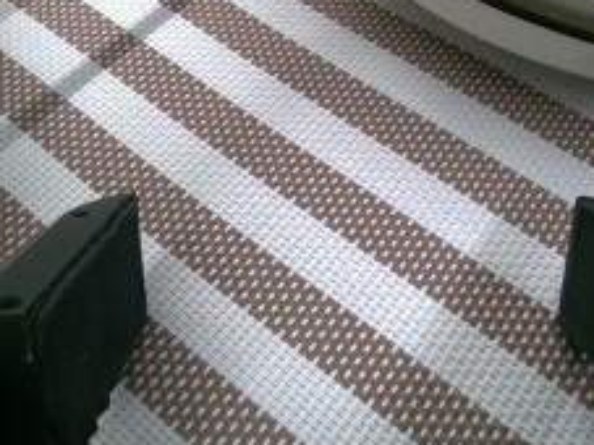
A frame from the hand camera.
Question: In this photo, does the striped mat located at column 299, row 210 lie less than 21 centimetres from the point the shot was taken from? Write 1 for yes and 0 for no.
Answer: 1

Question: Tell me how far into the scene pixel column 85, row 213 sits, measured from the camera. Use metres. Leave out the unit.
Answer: 0.080

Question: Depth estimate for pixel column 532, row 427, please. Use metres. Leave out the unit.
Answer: 0.094

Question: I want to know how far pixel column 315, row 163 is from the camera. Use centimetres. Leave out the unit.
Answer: 11.6

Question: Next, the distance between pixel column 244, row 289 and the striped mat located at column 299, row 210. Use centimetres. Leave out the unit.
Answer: 1.9

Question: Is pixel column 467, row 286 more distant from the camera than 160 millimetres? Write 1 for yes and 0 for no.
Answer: 0

